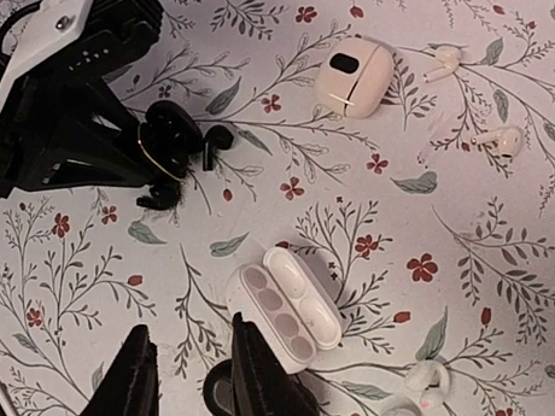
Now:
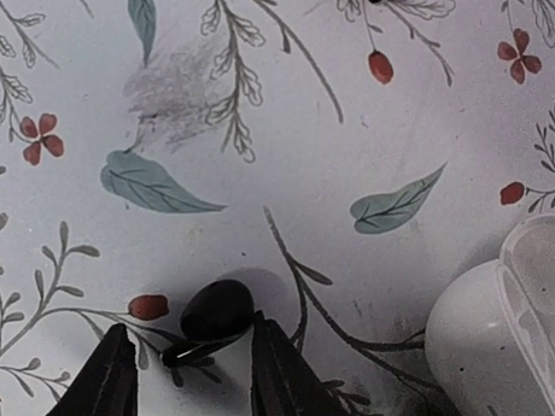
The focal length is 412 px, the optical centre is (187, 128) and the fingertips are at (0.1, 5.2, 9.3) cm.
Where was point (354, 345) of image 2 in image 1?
[208, 304]
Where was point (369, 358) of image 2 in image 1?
[215, 311]
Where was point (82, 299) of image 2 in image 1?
[112, 277]
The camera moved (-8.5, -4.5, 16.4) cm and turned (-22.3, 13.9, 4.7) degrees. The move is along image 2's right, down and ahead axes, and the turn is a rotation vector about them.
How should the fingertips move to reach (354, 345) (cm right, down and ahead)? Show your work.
Same point in image 1: (208, 304)
Lens distortion: too large to triangulate
Depth by eye ≈ 9.0 cm
Right of the camera ≈ 4.3 cm
Down from the camera ≈ 5.5 cm
From the fingertips = (right, down, depth) − fingertips = (4.3, 5.5, 9.0) − (0.1, 5.2, 9.3) = (4.2, 0.3, -0.3) cm
Would the fingertips close on that exact spot? maybe
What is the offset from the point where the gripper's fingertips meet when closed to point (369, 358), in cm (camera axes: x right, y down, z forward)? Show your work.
Same point in image 1: (215, 311)
Lens distortion: too large to triangulate
Depth by eye ≈ 8.8 cm
Right of the camera ≈ 4.7 cm
Down from the camera ≈ 6.0 cm
From the fingertips = (right, down, depth) − fingertips = (4.7, 6.0, 8.8) − (0.1, 5.2, 9.3) = (4.6, 0.8, -0.5) cm
Would the fingertips close on that exact spot? maybe
